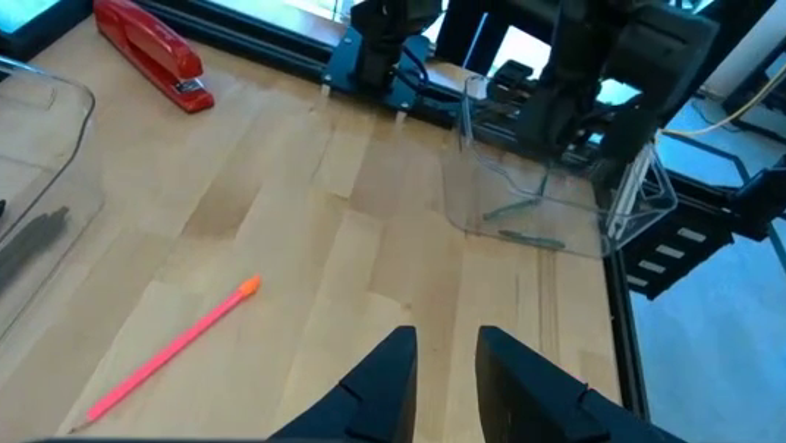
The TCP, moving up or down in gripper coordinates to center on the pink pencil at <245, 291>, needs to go 11.3cm down.
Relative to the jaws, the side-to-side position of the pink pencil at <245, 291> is 15.8cm to the left.
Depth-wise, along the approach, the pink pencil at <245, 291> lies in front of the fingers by 30.7cm.
